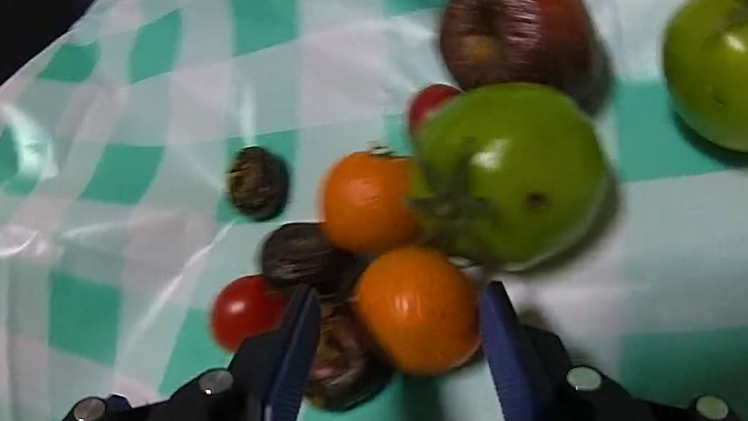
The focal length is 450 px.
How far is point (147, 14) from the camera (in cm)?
28.6
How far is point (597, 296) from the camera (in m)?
0.125
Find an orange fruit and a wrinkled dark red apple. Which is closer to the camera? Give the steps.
Orange fruit: at (413, 299), depth ≈ 11.9 cm
Wrinkled dark red apple: at (513, 22), depth ≈ 14.0 cm
Compare the depths: 11.9 < 14.0
Answer: orange fruit
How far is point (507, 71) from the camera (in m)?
0.143
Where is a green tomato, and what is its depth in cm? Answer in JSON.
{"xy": [747, 61], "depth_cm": 9.0}
